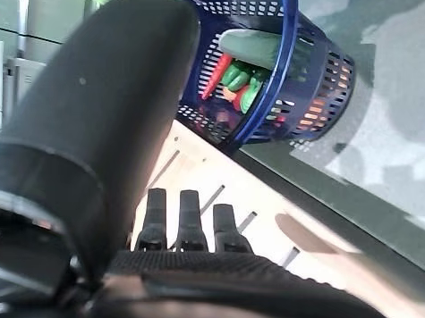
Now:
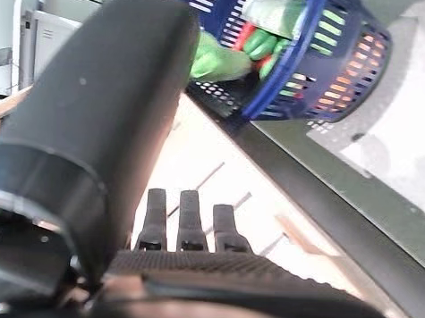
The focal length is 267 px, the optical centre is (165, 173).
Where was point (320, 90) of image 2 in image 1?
[300, 113]
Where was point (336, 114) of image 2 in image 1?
[316, 133]
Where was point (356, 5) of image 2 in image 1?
[321, 37]
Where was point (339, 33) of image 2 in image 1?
[310, 62]
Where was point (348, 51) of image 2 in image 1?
[319, 77]
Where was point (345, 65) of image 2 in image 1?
[318, 89]
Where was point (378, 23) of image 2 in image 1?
[341, 51]
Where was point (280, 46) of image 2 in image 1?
[254, 77]
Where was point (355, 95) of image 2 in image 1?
[330, 114]
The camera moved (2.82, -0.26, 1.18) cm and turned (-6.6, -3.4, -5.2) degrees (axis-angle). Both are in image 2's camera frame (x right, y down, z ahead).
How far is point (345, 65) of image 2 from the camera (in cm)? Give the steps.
In image 1: (318, 89)
Lens distortion: small
Without the rotation = (318, 89) rotated by (6.6, 3.4, 5.2) degrees = (356, 66)
Shift in x = 356 − 345 = 11 px
Pixels from centre = 356 − 165 = 191 px
Depth = (focal length × move right − pixels from centre × move ahead) ÷ shift = (267 × 2.82 − 191 × 1.18) ÷ 11 = (752.94 − 225.38) ÷ 11 = 527.56 ÷ 11 = 48.0 cm
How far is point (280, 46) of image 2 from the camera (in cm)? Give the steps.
In image 1: (254, 77)
Lens distortion: small
Without the rotation = (254, 77) rotated by (6.6, 3.4, 5.2) degrees = (287, 48)
Shift in x = 287 − 280 = 7 px, too small to triangulate
Depth ≈ 65.7 cm
